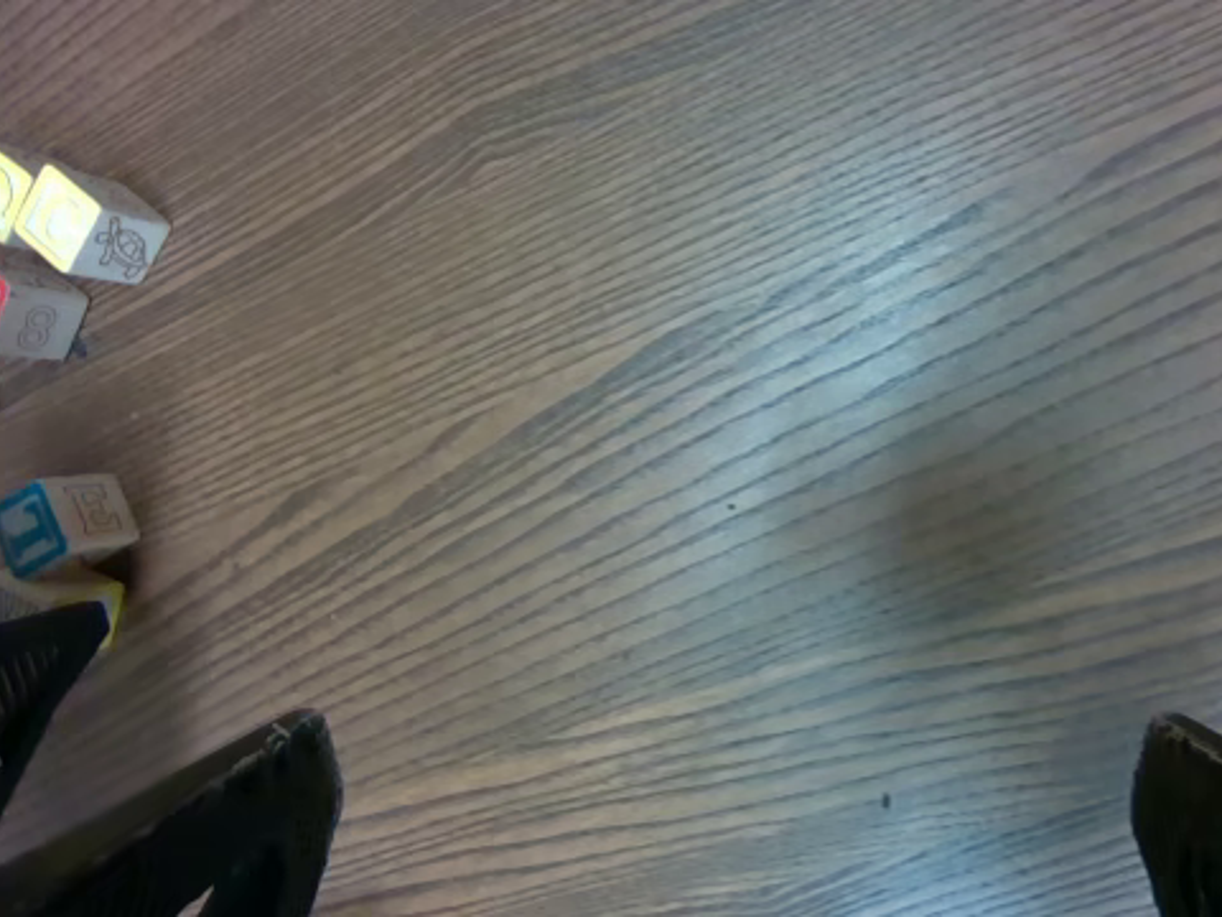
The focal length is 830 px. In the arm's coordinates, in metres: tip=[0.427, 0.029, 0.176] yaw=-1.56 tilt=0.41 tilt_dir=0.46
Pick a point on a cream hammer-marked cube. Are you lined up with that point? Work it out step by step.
Cream hammer-marked cube: at (1, 169)
Where the gripper would land: (837, 530)
Offset right in the image: about -0.305 m
Offset up in the image: about 0.128 m
Image right, in the arm's axes = (cos(yaw), sin(yaw)) = (cos(-1.56), sin(-1.56)) = (0.011, -1.000)
Image up, in the arm's axes = (-sin(yaw), cos(yaw)) = (1.000, 0.011)
Move = offset right * image right + offset up * image up = -0.305 * (0.011, -1.000) + 0.128 * (1.000, 0.011) = (0.125, 0.306) m
Goal = tip + move = (0.427, 0.029) + (0.125, 0.306) = (0.552, 0.335) m
Distance to move = sqrt(0.125^2 + 0.306^2) = 0.331 m
Lined up (within 0.02 m)? 0.331 >= 0.02, so no
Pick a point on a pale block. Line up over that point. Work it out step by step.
Pale block: at (11, 309)
Where the gripper would land: (837, 530)
Offset right in the image: about -0.309 m
Offset up in the image: about 0.077 m
Image right, in the arm's axes = (cos(yaw), sin(yaw)) = (cos(-1.56), sin(-1.56)) = (0.011, -1.000)
Image up, in the arm's axes = (-sin(yaw), cos(yaw)) = (1.000, 0.011)
Move = offset right * image right + offset up * image up = -0.309 * (0.011, -1.000) + 0.077 * (1.000, 0.011) = (0.074, 0.310) m
Goal = tip + move = (0.427, 0.029) + (0.074, 0.310) = (0.501, 0.339) m
Distance to move = sqrt(0.074^2 + 0.310^2) = 0.319 m
Lined up before moving (within 0.02 m)? 0.319 >= 0.02, so no
